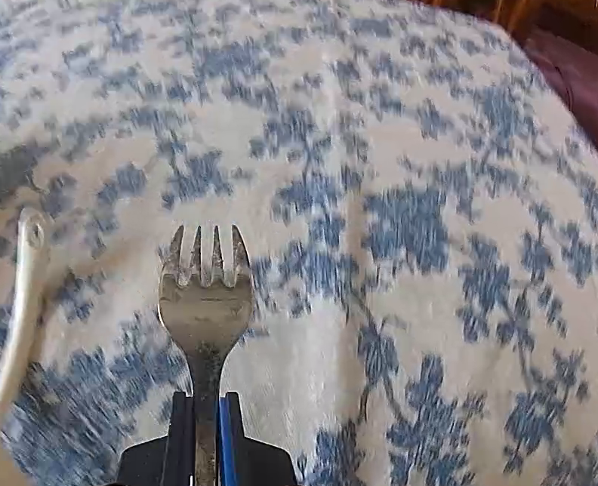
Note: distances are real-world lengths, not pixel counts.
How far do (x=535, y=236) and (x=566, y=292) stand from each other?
0.132 ft

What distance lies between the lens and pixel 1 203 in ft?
0.699

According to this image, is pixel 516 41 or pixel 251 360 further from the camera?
pixel 516 41

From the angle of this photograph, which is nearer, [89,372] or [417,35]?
[89,372]

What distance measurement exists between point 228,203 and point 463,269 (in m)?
0.121

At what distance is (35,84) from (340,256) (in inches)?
10.83

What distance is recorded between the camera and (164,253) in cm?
20.2

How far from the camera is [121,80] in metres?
0.314

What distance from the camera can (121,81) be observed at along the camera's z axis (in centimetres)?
31.4

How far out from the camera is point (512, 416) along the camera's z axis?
168 mm

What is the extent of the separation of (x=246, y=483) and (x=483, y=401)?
0.127 meters

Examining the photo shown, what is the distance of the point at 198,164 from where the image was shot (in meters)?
0.250

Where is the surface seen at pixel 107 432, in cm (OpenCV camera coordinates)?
(-6.5, 6.6, 14.2)

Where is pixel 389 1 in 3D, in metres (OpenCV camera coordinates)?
(0.131, -0.315, 0.545)

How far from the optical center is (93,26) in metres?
0.399

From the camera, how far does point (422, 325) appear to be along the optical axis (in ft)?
0.634

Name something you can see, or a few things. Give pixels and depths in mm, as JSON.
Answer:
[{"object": "metal fork", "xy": [205, 299], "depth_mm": 130}]

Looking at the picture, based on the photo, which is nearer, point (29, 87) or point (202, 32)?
point (29, 87)
